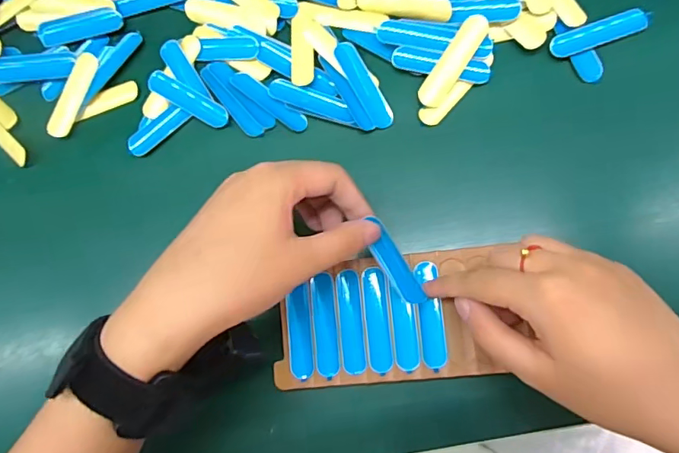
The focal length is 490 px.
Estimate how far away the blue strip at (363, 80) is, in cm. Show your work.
Edge pixels: (340, 42), (387, 127)
Actual span ≈ 6.3 cm
Apparent span = sqrt((387 - 340)^2 + (127 - 42)^2) = 97 px
Depth = focal length * actual span / apparent span = 490 * 6.3 / 97 = 31.8 cm
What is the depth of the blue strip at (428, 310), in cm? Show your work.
Edge pixels: (423, 261), (437, 371)
Actual span ≈ 6.5 cm
Apparent span = sqrt((437 - 423)^2 + (371 - 261)^2) = 111 px
Depth = focal length * actual span / apparent span = 490 * 6.5 / 111 = 28.7 cm
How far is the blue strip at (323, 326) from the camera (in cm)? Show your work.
Edge pixels: (320, 273), (329, 379)
Actual span ≈ 6.4 cm
Apparent span = sqrt((329 - 320)^2 + (379 - 273)^2) = 106 px
Depth = focal length * actual span / apparent span = 490 * 6.4 / 106 = 29.6 cm
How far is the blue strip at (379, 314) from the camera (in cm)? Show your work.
Edge pixels: (371, 267), (382, 375)
Actual span ≈ 6.5 cm
Apparent span = sqrt((382 - 371)^2 + (375 - 267)^2) = 109 px
Depth = focal length * actual span / apparent span = 490 * 6.5 / 109 = 29.2 cm
